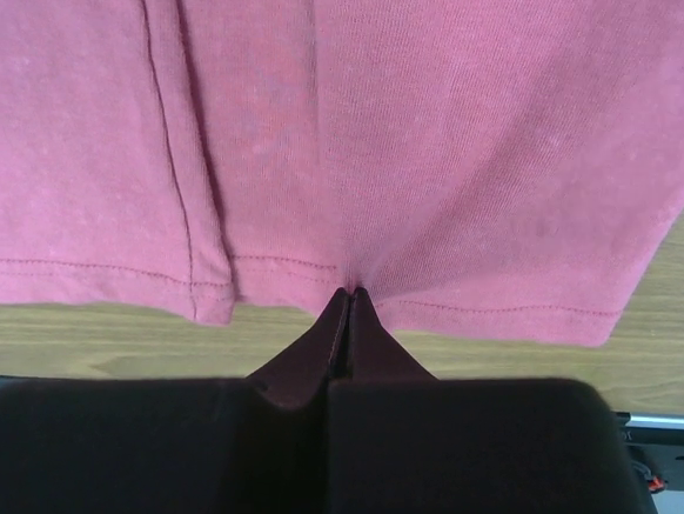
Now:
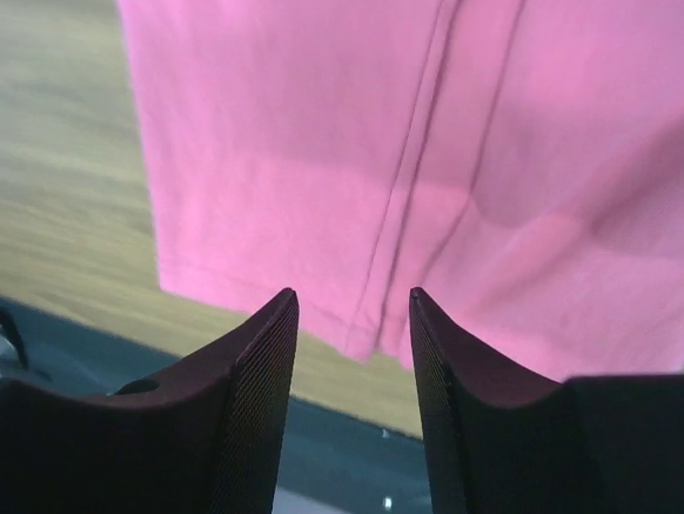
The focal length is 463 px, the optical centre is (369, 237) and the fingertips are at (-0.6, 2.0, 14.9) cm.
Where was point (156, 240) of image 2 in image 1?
out of view
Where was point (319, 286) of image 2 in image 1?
[126, 240]
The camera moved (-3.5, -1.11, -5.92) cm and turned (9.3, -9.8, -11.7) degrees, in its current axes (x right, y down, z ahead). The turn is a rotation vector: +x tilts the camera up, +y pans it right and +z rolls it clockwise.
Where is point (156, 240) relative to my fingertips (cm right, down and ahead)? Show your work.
In image 1: out of view, so can't triangulate
Depth ≈ 25.9 cm
Right of the camera = (x − centre x) × depth / focal length = (156 − 369) × 25.9 / 463 = -11.9 cm
Down from the camera = (y − centre y) × depth / focal length = (240 − 237) × 25.9 / 463 = 0.2 cm
Offset = (right, down, depth) − fingertips = (-11.9, 0.2, 25.9) − (-0.6, 2.0, 14.9) = (-11.3, -1.8, 11.0) cm
Between the fingers? no
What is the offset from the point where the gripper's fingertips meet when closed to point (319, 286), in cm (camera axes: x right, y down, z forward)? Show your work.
In image 1: (126, 240)
Lens distortion: small
Corrected for the turn = (126, 240) rotated by (-9.3, 9.8, 11.7) degrees = (215, 274)
Disparity in x = 215 − 319 = -104 px
Pixels from centre = 215 − 369 = -154 px
Depth = (focal length × move right − pixels from centre × move ahead) / disparity = (463 × (-3.5) − (-154) × (-5.92)) / (-104) = (-1620.5 − 911.68) / (-104) = -2532.18 / (-104) = 24.3 cm
Right of the camera = (x − centre x) × depth / focal length = (319 − 369) × 24.3 / 463 = -2.6 cm
Down from the camera = (y − centre y) × depth / focal length = (286 − 237) × 24.3 / 463 = 2.6 cm
Offset = (right, down, depth) − fingertips = (-2.6, 2.6, 24.3) − (-0.6, 2.0, 14.9) = (-2.0, 0.6, 9.4) cm
Between the fingers? no
